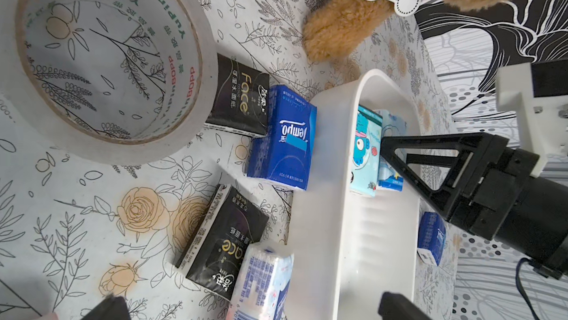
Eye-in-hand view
In terms of distance from the viewer, the white storage box @ column 353, row 235 is, compared with the pink-white packet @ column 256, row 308, farther.
To line up with the gripper, the white storage box @ column 353, row 235 should be shifted sideways, as seen in the image, to the left.
The depth of the tape roll relative to the white storage box @ column 353, row 235, from the camera's perspective: closer.
The way the tape roll must go, vertically in the frame, to land at the pink-white packet is down.
The horizontal direction the white storage box @ column 353, row 235 must move in the image to reach the pink-white packet is left.
the way the tape roll has to move sideways to be horizontally centred in the shot: right.
The vertical direction in the picture that takes the tape roll to the white storage box @ column 353, row 235 is down.
